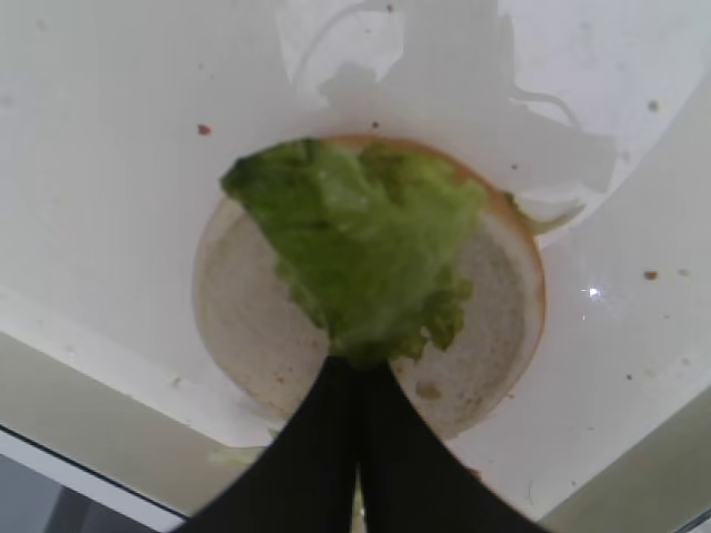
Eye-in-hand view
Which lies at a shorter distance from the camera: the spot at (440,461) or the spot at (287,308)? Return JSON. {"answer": "spot at (440,461)"}
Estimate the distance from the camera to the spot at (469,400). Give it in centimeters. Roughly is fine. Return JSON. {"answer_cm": 15}
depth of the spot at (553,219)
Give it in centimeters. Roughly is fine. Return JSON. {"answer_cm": 14}
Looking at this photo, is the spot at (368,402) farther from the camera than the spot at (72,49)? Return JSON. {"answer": false}
